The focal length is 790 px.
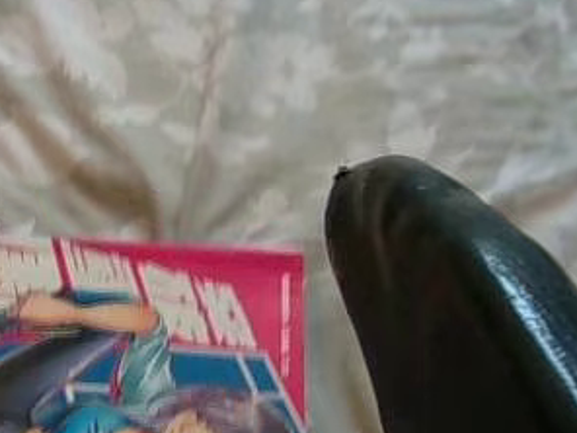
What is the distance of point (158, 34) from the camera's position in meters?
0.446

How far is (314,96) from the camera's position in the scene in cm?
43.1

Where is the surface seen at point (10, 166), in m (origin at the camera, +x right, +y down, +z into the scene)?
(-0.139, -0.025, 0.374)

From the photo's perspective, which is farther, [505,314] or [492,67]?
[492,67]

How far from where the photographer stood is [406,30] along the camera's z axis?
1.550 ft

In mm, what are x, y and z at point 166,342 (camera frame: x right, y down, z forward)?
(-51, 53, 317)

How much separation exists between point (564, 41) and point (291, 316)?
25.7 cm

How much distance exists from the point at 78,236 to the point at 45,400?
88 mm

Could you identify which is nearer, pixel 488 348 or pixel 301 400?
pixel 488 348

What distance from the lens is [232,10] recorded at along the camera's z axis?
466 millimetres

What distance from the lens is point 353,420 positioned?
322 millimetres

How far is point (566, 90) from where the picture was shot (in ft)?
1.493

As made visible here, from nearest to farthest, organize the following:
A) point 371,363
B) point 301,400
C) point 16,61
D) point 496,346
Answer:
point 496,346 < point 371,363 < point 301,400 < point 16,61

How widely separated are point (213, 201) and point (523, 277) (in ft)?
1.027

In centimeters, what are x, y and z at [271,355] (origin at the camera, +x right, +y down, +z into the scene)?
(-0.8, 5.7, 31.7)

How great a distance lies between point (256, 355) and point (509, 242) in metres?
0.251

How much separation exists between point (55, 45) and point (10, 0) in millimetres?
49

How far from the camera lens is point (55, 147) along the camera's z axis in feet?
1.261

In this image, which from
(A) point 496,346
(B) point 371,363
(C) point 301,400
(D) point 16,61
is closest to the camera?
(A) point 496,346

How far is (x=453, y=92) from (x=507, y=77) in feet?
0.115

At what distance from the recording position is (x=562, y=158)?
1.387 feet

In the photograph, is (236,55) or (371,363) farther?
(236,55)

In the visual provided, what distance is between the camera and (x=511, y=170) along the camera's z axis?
414 millimetres
